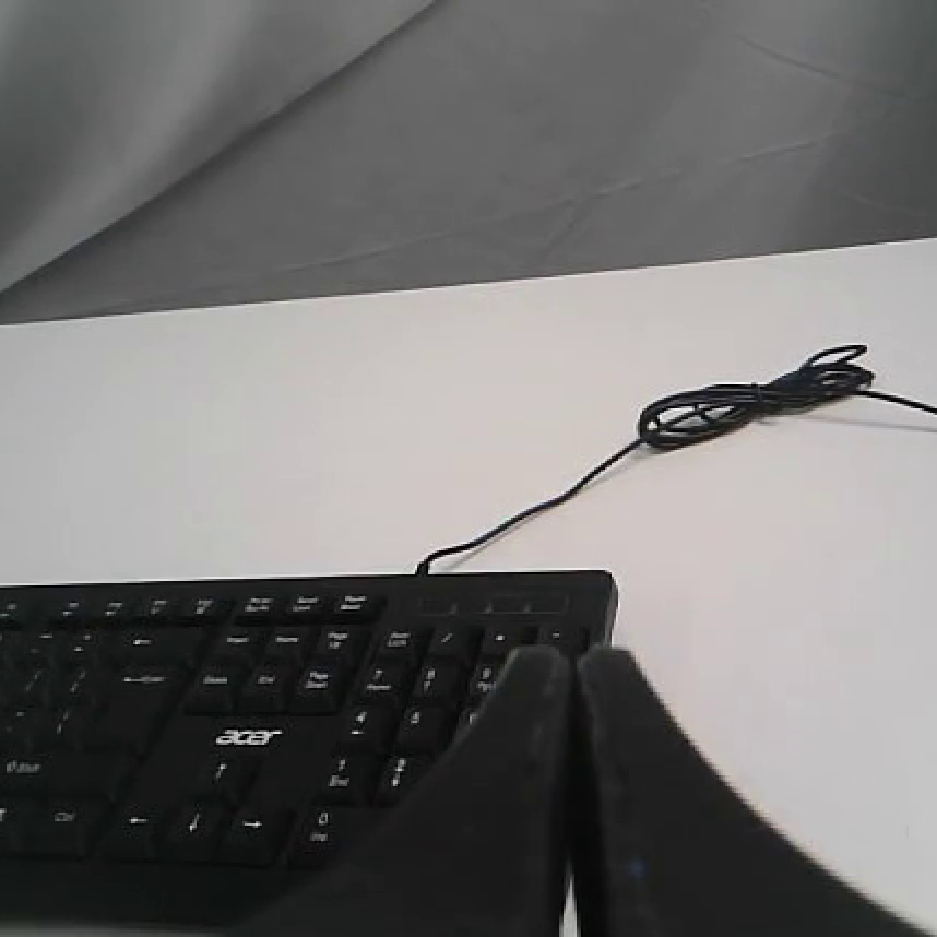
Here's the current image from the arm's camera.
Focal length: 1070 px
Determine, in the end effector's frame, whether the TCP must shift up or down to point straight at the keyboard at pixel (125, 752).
Down.
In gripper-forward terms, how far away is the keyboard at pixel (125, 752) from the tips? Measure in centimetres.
20.9 cm.
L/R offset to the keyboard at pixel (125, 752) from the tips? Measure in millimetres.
143 mm to the left.
